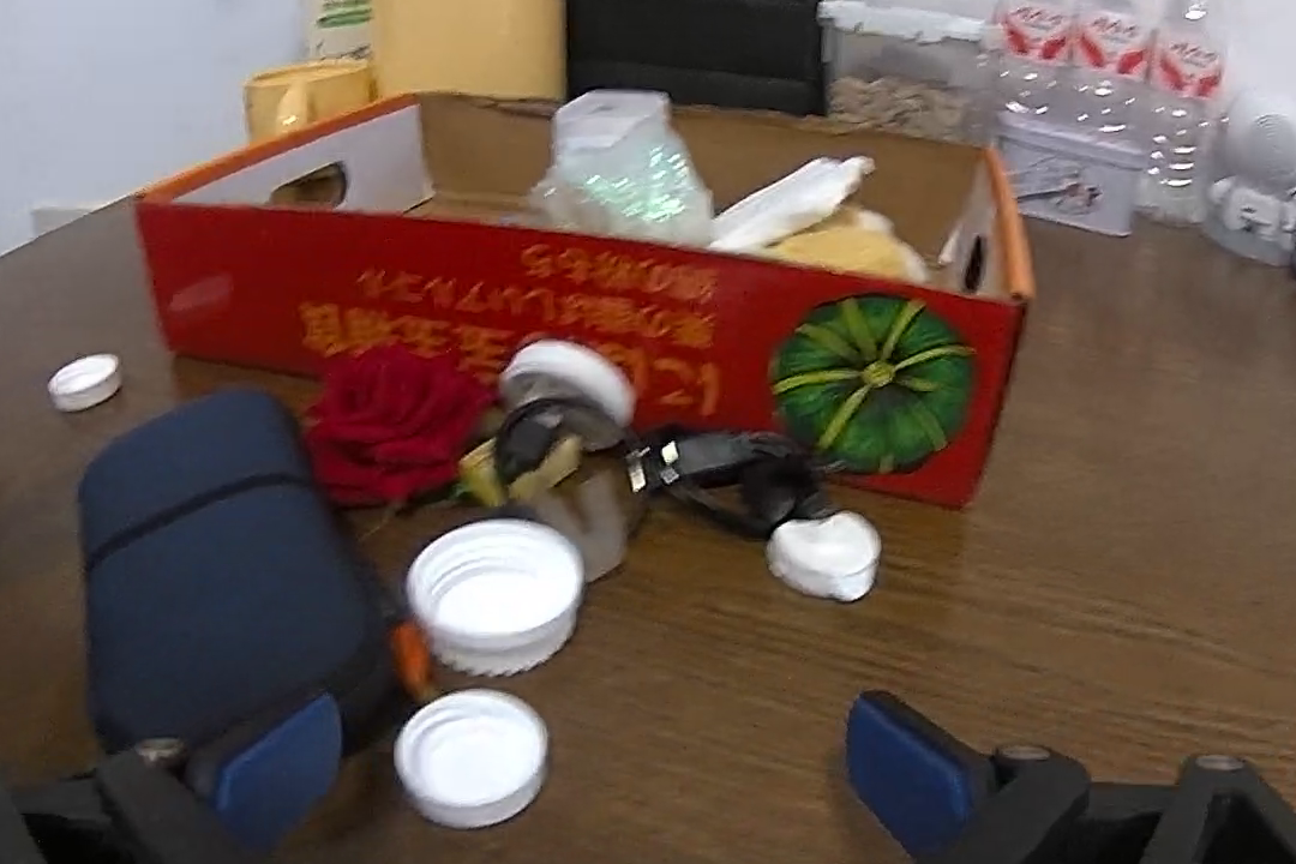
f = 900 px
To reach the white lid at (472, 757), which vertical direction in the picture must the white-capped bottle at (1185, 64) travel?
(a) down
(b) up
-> a
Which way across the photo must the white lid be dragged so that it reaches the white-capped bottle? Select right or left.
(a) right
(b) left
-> a
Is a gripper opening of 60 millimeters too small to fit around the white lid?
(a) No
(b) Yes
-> a
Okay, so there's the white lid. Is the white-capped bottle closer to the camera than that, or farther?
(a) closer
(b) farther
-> b
